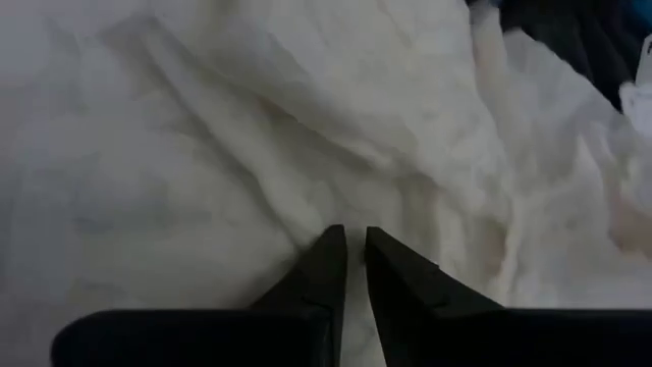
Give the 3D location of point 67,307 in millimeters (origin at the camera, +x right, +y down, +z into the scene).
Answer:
(-57, 26, 71)

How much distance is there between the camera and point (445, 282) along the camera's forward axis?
0.223 ft

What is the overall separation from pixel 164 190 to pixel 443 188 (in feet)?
0.314

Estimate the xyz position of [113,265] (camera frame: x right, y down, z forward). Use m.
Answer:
(-0.049, 0.018, 0.075)

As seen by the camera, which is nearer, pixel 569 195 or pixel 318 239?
pixel 318 239

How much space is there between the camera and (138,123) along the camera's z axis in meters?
0.082

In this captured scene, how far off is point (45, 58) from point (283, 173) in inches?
2.46

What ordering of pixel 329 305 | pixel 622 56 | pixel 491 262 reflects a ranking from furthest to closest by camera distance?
1. pixel 622 56
2. pixel 491 262
3. pixel 329 305

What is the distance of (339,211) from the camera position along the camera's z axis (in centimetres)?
10.7

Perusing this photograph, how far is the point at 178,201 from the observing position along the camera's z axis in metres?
0.082

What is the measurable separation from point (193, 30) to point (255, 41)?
17mm

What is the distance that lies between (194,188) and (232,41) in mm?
43

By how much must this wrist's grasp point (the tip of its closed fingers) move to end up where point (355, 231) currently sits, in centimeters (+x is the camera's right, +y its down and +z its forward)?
(-0.1, -0.4, 0.0)

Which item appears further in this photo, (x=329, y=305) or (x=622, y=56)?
(x=622, y=56)

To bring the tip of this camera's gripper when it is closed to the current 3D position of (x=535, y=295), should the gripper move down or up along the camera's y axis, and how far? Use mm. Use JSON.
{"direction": "down", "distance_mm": 32}

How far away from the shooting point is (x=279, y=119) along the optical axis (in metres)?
0.102

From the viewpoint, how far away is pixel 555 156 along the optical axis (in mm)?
162

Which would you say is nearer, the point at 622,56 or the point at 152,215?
the point at 152,215

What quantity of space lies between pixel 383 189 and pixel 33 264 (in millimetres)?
95

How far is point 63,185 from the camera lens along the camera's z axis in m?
0.072

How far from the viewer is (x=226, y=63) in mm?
94

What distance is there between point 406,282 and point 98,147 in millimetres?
76

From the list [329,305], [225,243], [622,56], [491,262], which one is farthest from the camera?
[622,56]

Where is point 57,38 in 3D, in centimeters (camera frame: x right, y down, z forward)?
(-6.5, -3.5, 7.8)

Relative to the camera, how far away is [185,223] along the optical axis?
8.3 cm

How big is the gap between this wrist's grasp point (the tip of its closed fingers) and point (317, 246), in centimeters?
2.5

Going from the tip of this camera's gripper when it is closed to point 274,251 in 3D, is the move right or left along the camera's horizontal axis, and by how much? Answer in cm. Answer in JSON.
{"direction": "left", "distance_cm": 2.5}
